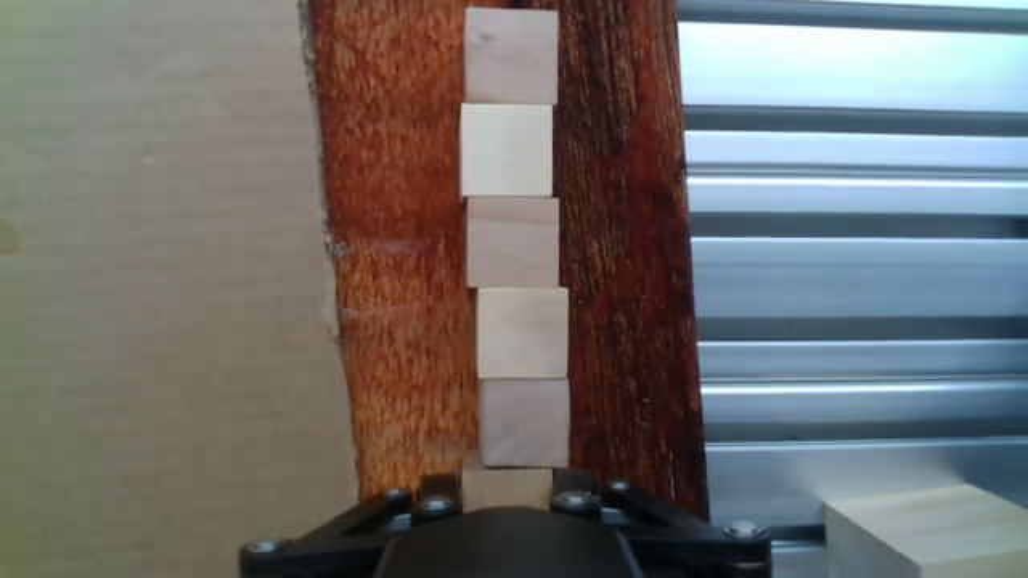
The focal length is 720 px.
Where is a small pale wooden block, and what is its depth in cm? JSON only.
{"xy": [522, 313], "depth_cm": 23.5}
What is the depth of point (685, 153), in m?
0.270
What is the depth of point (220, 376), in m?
0.249
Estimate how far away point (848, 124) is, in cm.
27.7
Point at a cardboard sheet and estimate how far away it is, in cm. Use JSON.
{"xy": [177, 448], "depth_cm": 24.8}
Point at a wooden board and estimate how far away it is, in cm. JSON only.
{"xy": [387, 42], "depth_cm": 25.7}
